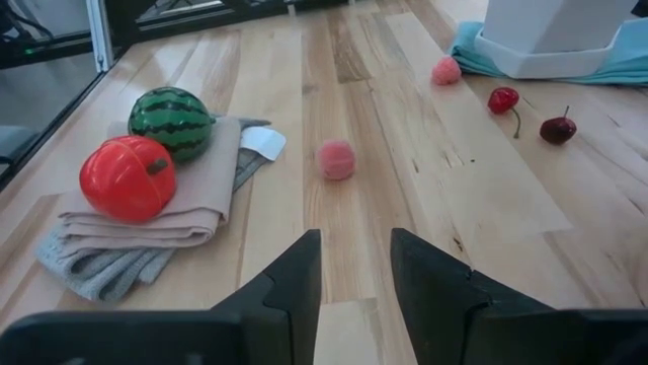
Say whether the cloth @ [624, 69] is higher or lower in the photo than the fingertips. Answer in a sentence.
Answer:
The cloth @ [624, 69] is higher in the photo.
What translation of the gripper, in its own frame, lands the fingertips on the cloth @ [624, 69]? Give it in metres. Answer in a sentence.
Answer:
In gripper coordinates, the offset from the fingertips to the cloth @ [624, 69] is 0.261 m to the right, 0.050 m up and 0.220 m forward.
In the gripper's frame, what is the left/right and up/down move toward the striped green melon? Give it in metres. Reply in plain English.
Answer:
0.127 m to the left and 0.017 m up in the end effector's frame.
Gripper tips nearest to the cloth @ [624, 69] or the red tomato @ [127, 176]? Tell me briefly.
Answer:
the red tomato
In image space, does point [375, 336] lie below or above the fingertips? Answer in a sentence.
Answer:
In the photo, point [375, 336] is below the fingertips.
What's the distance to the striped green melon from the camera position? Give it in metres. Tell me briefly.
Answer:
Approximately 0.244 m.
